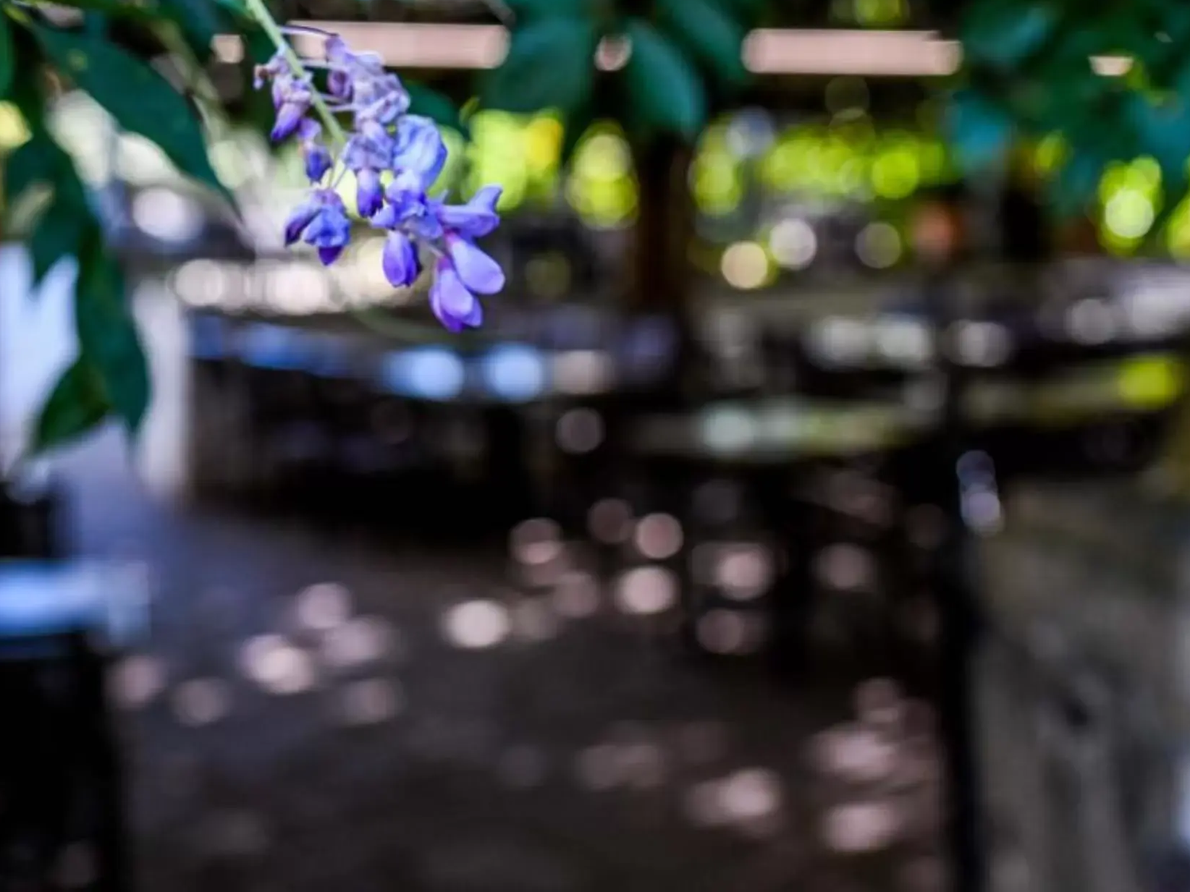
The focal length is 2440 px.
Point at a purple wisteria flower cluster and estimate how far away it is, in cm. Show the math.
Position in the image: (383, 179)
Endpoints: (287, 56), (483, 320)
Span in pixels = √((483 − 287)² + (320 − 56)²) = 329 px
True span ≈ 10.4 cm
Depth = focal length × true span ÷ span in pixels = 2440 × 10.4 ÷ 329 = 77.1 cm
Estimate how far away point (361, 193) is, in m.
0.760
